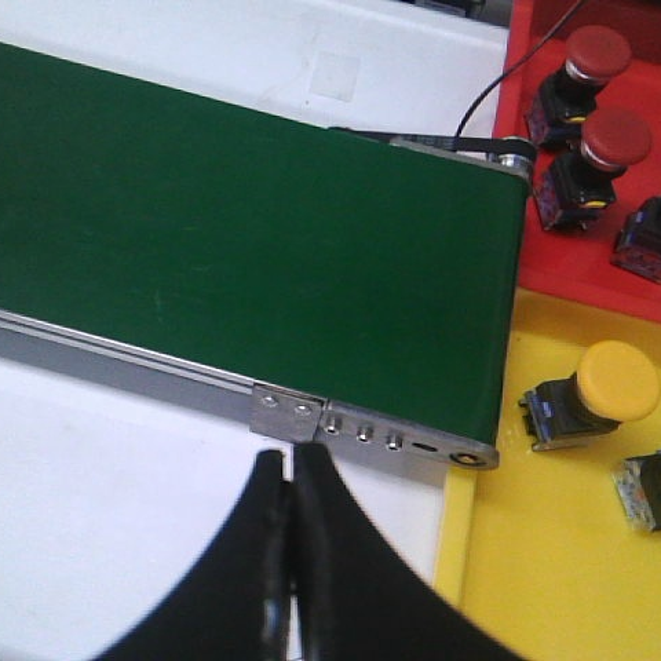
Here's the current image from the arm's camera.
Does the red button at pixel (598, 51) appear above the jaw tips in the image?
Yes.
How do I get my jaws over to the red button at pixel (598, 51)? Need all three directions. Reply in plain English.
17.5 centimeters to the right, 7.5 centimeters up and 32.7 centimeters forward from the fingertips.
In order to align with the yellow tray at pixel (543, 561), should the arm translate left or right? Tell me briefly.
Right for the yellow tray.
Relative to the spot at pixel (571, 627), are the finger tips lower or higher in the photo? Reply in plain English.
The finger tips are higher in the photo.
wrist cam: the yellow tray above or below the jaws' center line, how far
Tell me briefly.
Target offset 16.7 centimeters down.
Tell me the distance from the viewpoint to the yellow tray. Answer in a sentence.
Its depth is about 34.5 centimeters.
